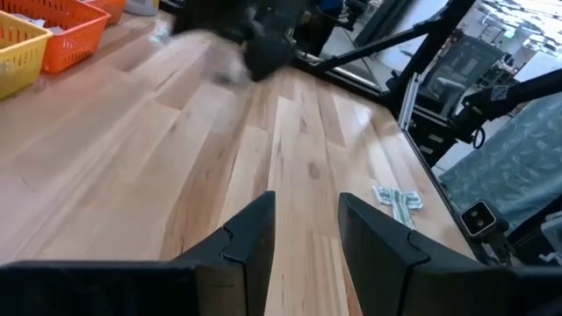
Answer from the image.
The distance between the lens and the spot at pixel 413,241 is 6.7 cm.
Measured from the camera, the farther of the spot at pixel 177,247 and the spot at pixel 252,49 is the spot at pixel 252,49.
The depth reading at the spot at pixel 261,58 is 29.6 cm.
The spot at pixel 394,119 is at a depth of 72.8 cm.
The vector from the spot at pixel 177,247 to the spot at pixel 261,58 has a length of 19.9 cm.
